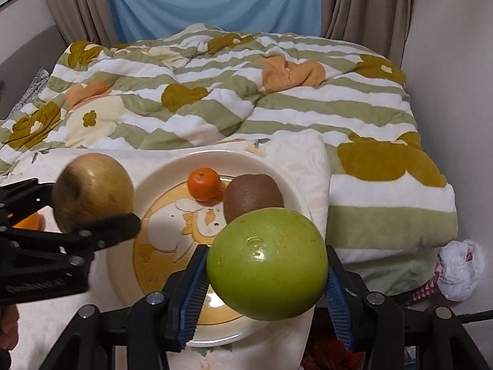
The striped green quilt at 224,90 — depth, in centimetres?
62.3
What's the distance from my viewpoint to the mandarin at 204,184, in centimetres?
24.2
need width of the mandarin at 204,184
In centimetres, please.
3.6
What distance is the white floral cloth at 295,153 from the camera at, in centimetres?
29.2
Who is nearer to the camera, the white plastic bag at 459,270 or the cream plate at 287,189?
cream plate
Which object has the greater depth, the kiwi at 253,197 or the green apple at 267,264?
kiwi
